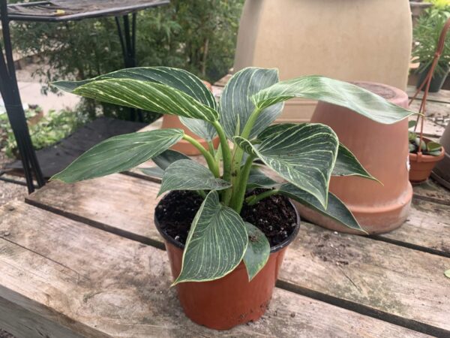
What's the span of the pot rim seen at (271, 248) along its longest direction? Report lengths in cm.
15.8 centimeters
Camera-to-terracotta clay pot seen at (377, 163) range? Report lengths in cm.
73.6 centimeters
Tell me the actual length of the striped green leaf seen at (165, 79). Report lengths in cm.
17.4 centimeters
How wide should I open the fingers to get around the terracotta clay pot seen at (377, 163)? Report lengths in cm.
23.2 centimeters
